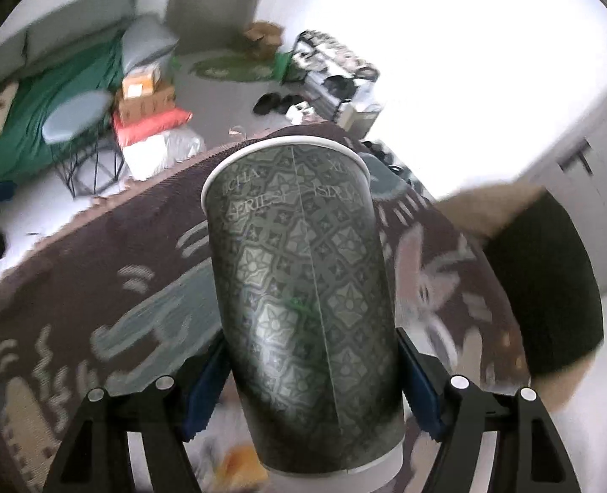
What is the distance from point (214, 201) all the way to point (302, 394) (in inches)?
3.07

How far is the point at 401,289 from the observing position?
287mm

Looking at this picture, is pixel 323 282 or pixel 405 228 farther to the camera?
pixel 405 228

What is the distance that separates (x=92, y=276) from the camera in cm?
18.5

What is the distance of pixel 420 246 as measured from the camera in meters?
0.309

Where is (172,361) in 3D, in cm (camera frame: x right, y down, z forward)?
(-11.1, 9.5, 18.4)

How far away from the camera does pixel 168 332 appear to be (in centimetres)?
19.4

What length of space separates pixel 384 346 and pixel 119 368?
215mm

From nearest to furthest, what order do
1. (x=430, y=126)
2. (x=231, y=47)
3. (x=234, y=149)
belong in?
(x=234, y=149) < (x=430, y=126) < (x=231, y=47)

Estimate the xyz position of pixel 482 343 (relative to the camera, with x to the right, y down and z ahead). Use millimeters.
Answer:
(243, 128, 273)

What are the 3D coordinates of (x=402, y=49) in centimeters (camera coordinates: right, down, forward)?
(59.2, -122.5, 117.4)

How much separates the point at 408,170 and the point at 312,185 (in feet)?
5.625

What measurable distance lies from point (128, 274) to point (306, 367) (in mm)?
211

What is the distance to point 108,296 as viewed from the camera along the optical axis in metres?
0.186

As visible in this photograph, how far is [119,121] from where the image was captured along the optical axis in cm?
84.4

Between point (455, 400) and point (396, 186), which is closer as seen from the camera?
point (455, 400)

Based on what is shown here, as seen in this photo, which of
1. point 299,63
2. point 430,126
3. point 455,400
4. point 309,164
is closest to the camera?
point 455,400

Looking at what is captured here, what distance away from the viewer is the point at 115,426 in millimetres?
50

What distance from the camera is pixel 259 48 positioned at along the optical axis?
5.891 ft

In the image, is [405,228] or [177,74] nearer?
[405,228]

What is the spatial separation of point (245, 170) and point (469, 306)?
1.066ft

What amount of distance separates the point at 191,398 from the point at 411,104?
1727mm

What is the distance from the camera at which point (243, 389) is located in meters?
0.082
